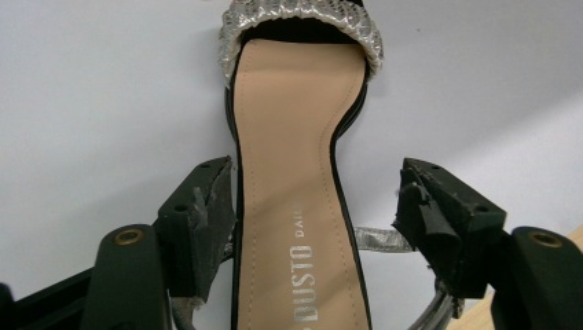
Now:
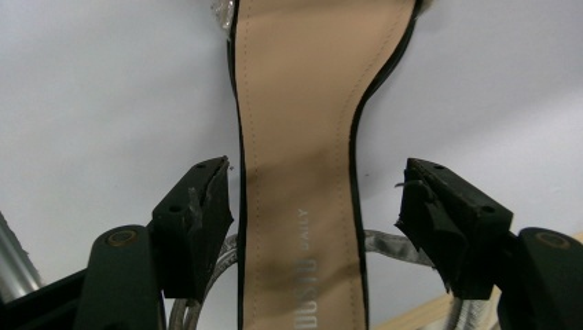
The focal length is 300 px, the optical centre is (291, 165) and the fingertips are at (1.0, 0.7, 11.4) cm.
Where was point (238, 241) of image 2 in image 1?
[234, 237]
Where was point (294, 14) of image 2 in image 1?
[280, 71]
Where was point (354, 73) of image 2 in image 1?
[327, 113]
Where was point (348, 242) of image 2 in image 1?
[341, 241]
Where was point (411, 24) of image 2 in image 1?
[365, 85]
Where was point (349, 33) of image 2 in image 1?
[322, 84]
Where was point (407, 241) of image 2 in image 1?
[394, 231]
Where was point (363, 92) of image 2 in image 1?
[336, 125]
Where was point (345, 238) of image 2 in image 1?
[338, 237]
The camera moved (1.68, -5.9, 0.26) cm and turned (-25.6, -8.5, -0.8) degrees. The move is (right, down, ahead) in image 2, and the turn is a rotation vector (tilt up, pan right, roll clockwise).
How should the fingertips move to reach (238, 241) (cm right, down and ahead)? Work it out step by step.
Match in image 1: (234, 237)
Lens distortion: small
With the camera's turn undone = (234, 237) rotated by (25.6, 8.5, 0.8) degrees = (280, 100)
Parallax in y = 100 − 241 = -141 px
Pixels from centre = 100 − 165 = -65 px
Depth = (focal length × move down − pixels from centre × move ahead) / parallax = (300 × (-5.9) − (-65) × 0.26) / (-141) = (-1770 − (-16.9)) / (-141) = -1753.1 / (-141) = 12.4 cm
Right of the camera = (x − centre x) × depth / focal length = (238 − 291) × 12.4 / 300 = -2.2 cm
Down from the camera = (y − centre y) × depth / focal length = (241 − 165) × 12.4 / 300 = 3.1 cm
From the fingertips = (right, down, depth) − fingertips = (-2.2, 3.1, 12.4) − (1.0, 0.7, 11.4) = (-3.2, 2.4, 1.0) cm
Is that point where the fingertips would close? no
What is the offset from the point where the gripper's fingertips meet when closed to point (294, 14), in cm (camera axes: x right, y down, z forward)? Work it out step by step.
Match in image 1: (280, 71)
Lens distortion: small
With the camera's turn undone = (280, 71) rotated by (25.6, 8.5, 0.8) degrees = (332, -116)
Parallax in y = -116 − 14 = -130 px
Pixels from centre = -116 − 165 = -281 px
Depth = (focal length × move down − pixels from centre × move ahead) / parallax = (300 × (-5.9) − (-281) × 0.26) / (-130) = (-1770 − (-73.06)) / (-130) = -1696.94 / (-130) = 13.1 cm
Right of the camera = (x − centre x) × depth / focal length = (294 − 291) × 13.1 / 300 = 0.1 cm
Down from the camera = (y − centre y) × depth / focal length = (14 − 165) × 13.1 / 300 = -6.6 cm
From the fingertips = (right, down, depth) − fingertips = (0.1, -6.6, 13.1) − (1.0, 0.7, 11.4) = (-0.9, -7.3, 1.7) cm
Is that point where the fingertips would close? no
